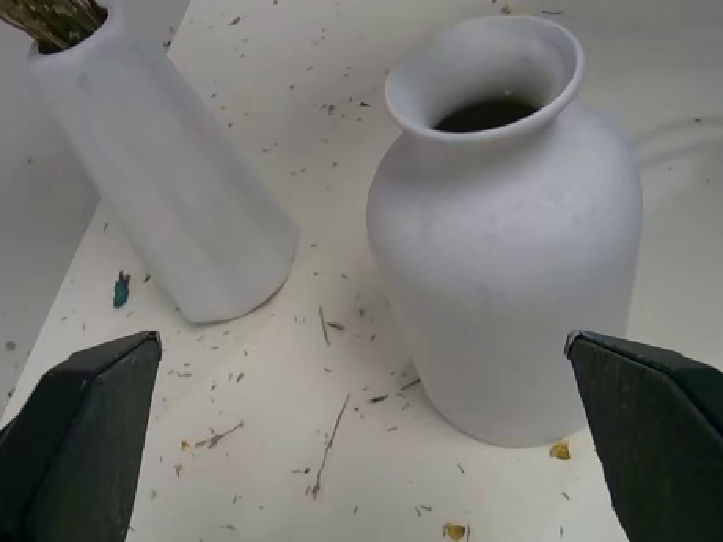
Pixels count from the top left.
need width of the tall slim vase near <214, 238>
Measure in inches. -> 1.9
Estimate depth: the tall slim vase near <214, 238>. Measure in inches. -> 9.0
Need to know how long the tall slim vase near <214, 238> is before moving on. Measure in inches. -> 4.4
